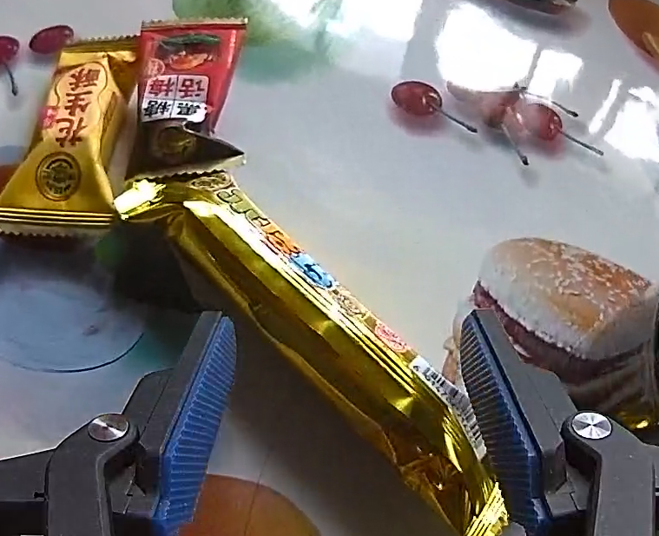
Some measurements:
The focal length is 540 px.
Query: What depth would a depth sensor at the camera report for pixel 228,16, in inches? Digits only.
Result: 7.8
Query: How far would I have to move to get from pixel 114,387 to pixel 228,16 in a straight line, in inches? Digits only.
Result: 5.9
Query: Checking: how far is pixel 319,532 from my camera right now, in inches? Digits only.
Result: 5.0
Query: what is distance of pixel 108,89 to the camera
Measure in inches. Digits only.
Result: 6.1
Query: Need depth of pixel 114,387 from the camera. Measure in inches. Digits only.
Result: 5.3
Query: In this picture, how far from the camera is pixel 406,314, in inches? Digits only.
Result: 6.1
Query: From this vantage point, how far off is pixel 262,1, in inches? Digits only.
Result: 8.0
